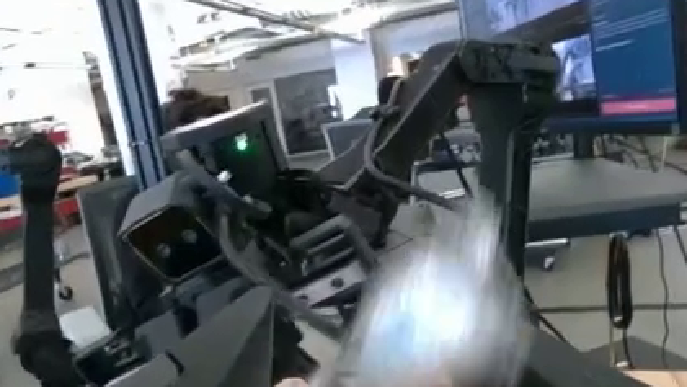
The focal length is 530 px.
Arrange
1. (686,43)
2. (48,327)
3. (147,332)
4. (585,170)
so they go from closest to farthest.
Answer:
1. (147,332)
2. (48,327)
3. (686,43)
4. (585,170)

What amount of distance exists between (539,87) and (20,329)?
70.4cm

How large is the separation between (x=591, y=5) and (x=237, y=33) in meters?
4.435

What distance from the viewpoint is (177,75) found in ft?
16.070

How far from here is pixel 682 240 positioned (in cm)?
355.0

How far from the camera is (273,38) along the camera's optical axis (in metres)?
4.975

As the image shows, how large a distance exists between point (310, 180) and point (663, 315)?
2.826m

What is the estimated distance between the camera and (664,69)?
29.79 inches

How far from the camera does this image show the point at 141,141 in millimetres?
584

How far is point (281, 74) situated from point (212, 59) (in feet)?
2.143

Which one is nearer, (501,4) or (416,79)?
(416,79)

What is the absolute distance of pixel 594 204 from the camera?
3.126 feet

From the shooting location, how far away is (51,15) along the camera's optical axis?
14.248ft

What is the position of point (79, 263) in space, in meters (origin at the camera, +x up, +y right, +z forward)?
(-0.525, -1.985, 3.806)

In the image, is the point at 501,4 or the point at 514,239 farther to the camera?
the point at 501,4

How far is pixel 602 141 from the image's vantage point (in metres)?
1.400

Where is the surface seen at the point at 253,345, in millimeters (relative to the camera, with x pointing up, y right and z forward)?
(-24, -14, 81)
